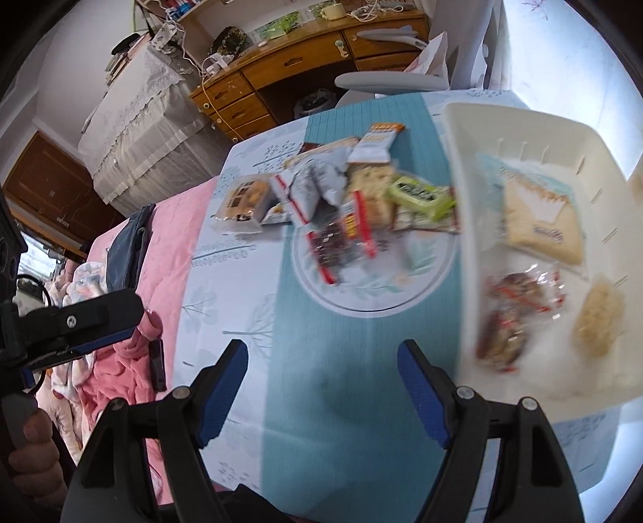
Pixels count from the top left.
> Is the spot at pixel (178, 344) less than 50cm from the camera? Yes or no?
yes
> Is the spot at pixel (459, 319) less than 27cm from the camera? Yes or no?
yes
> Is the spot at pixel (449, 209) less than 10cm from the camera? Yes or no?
no
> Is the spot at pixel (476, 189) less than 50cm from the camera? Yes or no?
yes
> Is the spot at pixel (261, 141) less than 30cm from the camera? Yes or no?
no
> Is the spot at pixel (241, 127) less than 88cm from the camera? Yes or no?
no
